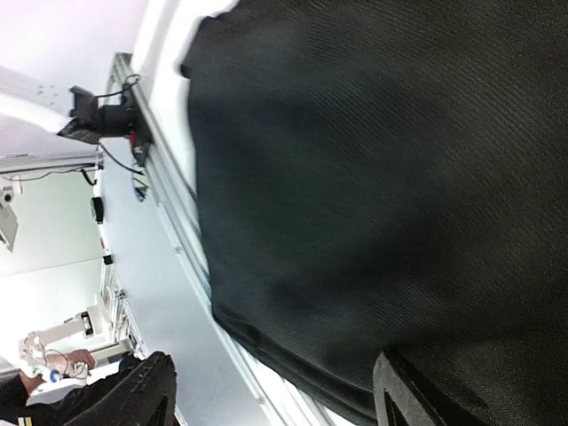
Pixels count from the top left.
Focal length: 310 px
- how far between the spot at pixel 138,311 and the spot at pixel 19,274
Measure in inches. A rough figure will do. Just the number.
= 49
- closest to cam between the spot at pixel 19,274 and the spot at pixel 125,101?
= spot at pixel 125,101
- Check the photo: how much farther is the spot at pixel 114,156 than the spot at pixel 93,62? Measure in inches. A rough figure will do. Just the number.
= 4
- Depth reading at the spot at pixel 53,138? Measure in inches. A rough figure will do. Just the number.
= 24
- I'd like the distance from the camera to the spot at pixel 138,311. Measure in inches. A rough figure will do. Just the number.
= 26
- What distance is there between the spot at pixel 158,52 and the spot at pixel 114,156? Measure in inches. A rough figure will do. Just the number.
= 12
